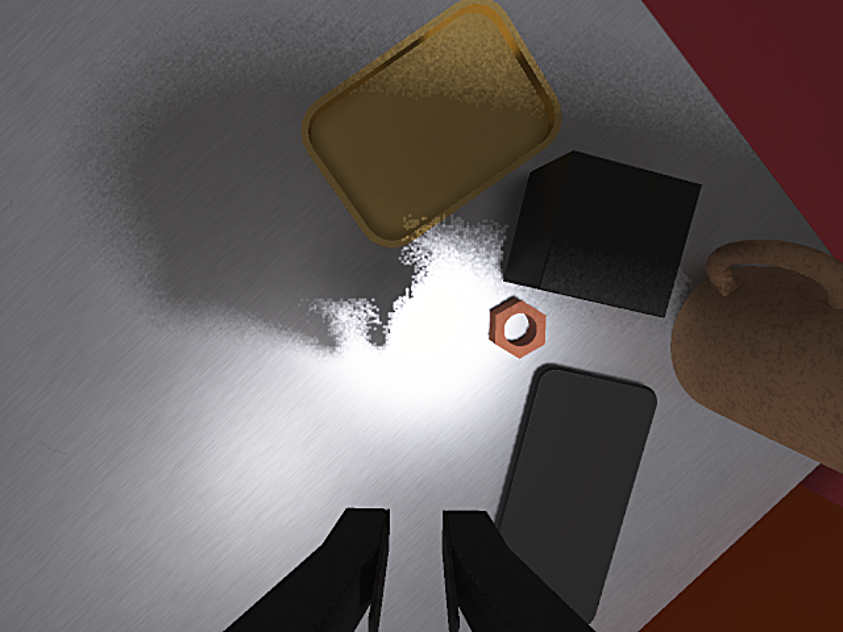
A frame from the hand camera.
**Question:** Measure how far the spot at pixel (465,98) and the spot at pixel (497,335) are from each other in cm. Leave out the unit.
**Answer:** 11.7

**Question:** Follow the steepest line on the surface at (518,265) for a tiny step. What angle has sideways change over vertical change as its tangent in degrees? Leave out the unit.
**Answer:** 0

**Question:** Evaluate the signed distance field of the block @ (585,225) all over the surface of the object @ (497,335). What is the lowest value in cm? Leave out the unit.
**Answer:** 0.7

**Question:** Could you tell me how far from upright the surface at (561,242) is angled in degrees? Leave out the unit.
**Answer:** 90

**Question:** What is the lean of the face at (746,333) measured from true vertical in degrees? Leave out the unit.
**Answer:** 1

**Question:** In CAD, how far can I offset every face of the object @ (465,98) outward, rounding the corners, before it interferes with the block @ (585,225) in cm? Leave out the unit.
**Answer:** 0.6

